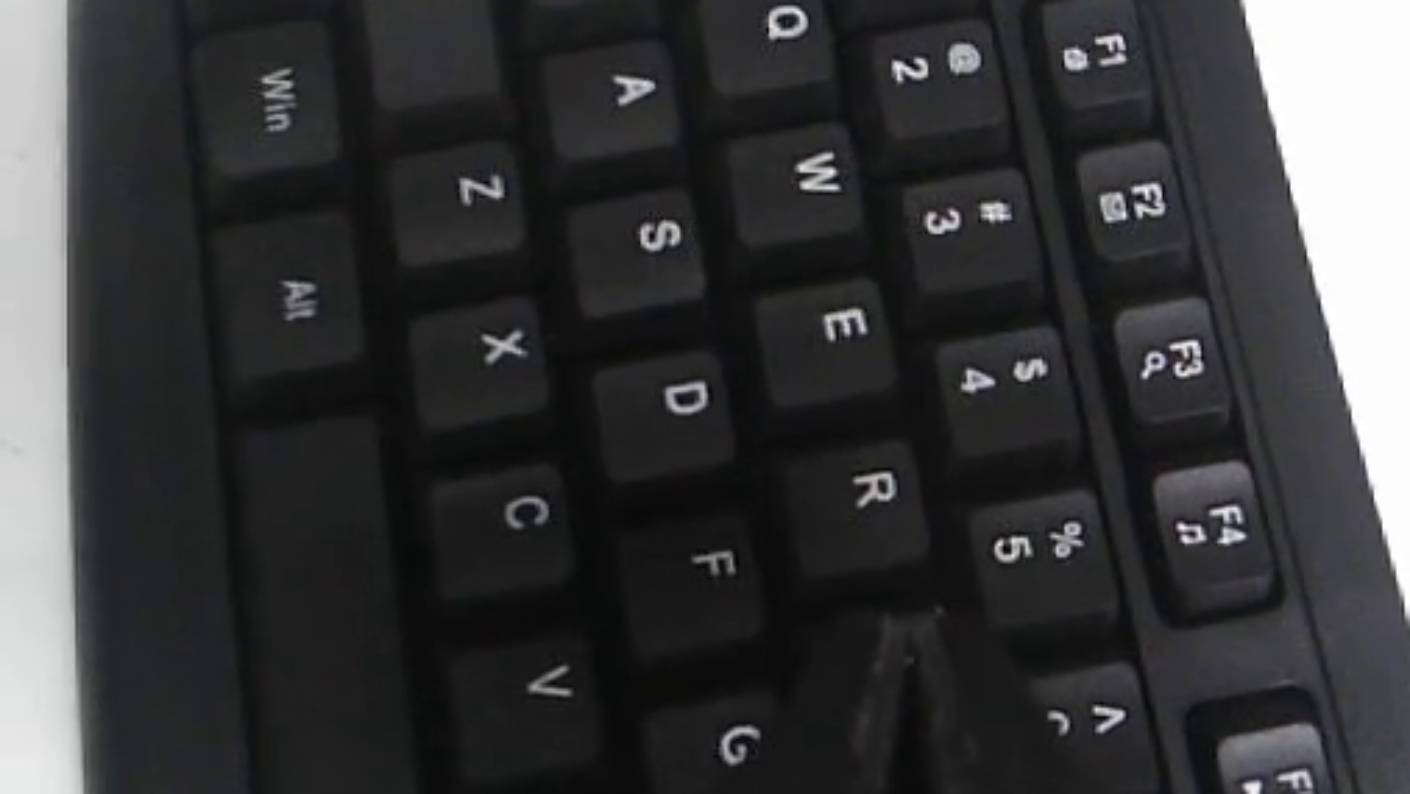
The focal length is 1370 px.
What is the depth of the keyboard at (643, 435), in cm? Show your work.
Actual size ~ 14.3 cm
Endpoints: (75, 474), (1338, 389)
Apparent size = sqrt((1338 - 75)**2 + (474 - 389)**2) = 1266 px
Depth = focal length * actual size / apparent size = 1370 * 14.3 / 1266 = 15.5 cm
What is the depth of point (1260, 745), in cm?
14.4
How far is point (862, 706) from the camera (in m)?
0.097
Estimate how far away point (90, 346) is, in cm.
15.9
